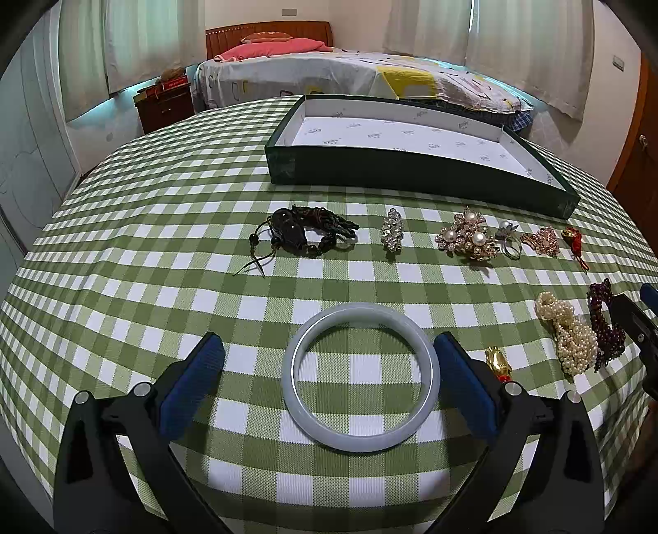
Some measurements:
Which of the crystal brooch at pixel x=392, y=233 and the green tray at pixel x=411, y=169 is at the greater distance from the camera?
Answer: Seen from the camera, of the crystal brooch at pixel x=392, y=233 and the green tray at pixel x=411, y=169 the further one is the green tray.
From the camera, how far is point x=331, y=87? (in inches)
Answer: The depth of point x=331, y=87 is 22.2 in.
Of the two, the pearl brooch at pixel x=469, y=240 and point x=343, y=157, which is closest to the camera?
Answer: Of the pearl brooch at pixel x=469, y=240 and point x=343, y=157, the one in front from the camera's view is the pearl brooch at pixel x=469, y=240.
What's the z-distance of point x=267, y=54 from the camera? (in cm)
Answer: Point x=267, y=54 appears at a camera distance of 139.9 cm.
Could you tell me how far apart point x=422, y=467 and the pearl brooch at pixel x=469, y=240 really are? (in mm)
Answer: The actual distance between point x=422, y=467 and the pearl brooch at pixel x=469, y=240 is close to 131 mm.
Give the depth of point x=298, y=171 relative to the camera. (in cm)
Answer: Point x=298, y=171 sits 19.0 cm from the camera.
